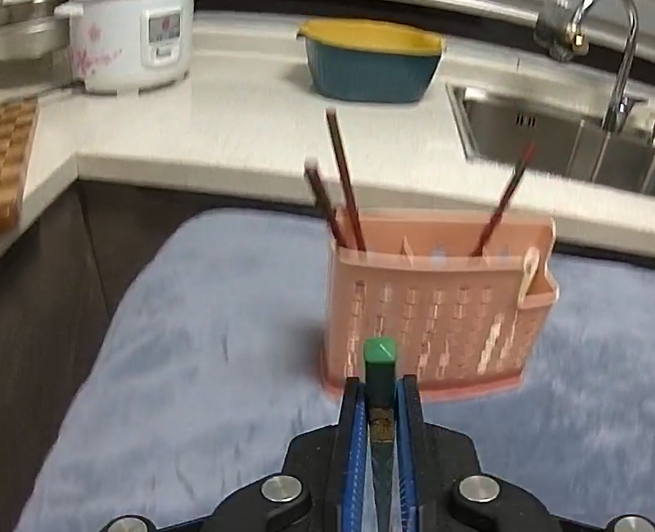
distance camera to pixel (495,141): 42in
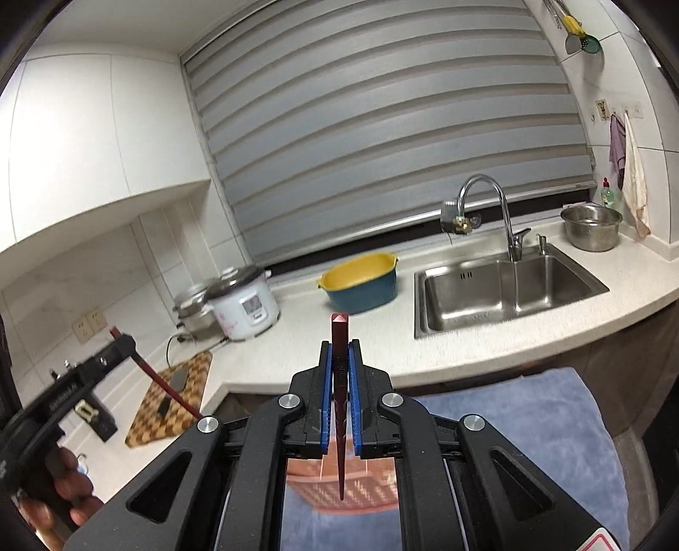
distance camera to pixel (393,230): 42in
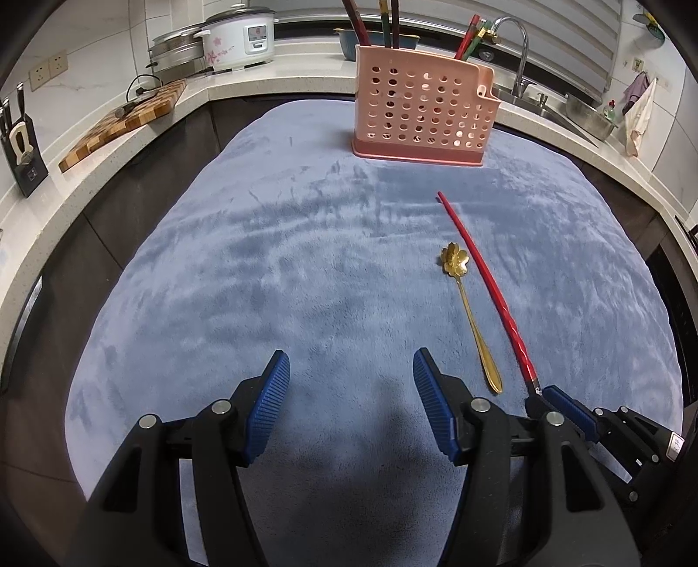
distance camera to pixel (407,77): 9in
